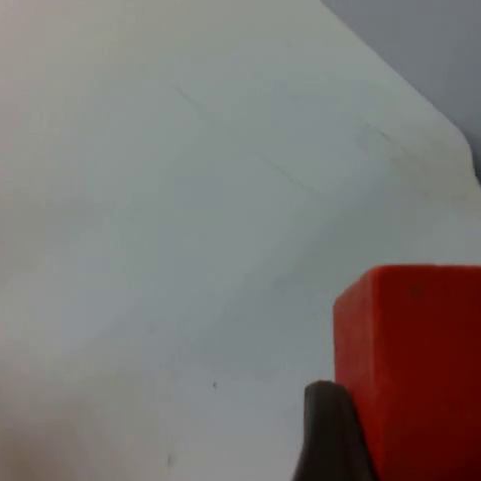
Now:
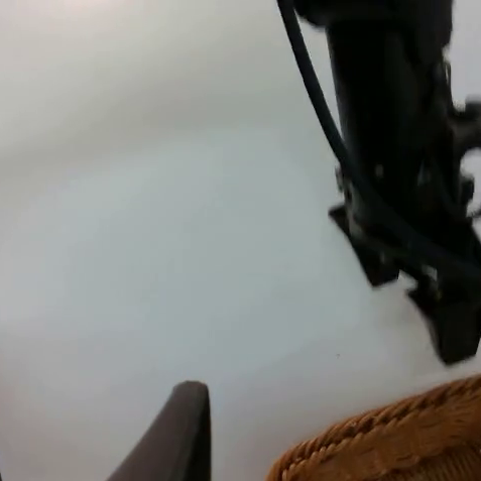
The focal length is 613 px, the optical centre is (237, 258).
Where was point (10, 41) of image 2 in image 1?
out of view
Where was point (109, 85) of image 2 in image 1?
out of view
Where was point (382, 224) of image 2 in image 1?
moved
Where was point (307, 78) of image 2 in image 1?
moved
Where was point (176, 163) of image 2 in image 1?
out of view
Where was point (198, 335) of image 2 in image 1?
out of view
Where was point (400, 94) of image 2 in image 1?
moved
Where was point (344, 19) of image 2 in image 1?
moved
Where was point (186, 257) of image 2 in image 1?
out of view
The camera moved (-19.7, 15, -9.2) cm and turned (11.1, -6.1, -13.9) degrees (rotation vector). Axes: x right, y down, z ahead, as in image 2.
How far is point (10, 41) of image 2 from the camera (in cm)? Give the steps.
Same point in image 1: out of view, so can't triangulate
Estimated depth ≈ 63.3 cm
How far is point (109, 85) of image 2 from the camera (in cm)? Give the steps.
Same point in image 1: out of view, so can't triangulate
Estimated depth ≈ 61.1 cm
